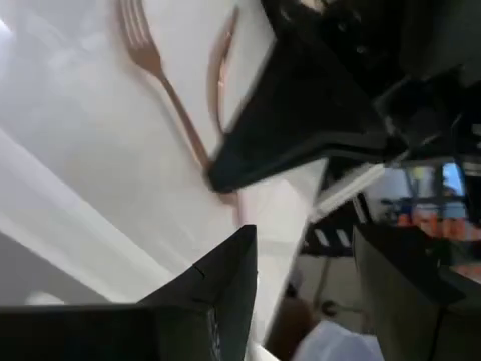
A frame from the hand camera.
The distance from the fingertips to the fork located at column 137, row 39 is 19.6 centimetres.
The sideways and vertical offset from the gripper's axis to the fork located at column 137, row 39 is 10.6 centimetres left and 7.3 centimetres up.
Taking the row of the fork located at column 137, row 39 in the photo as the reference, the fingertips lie below it.
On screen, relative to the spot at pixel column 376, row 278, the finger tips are higher.
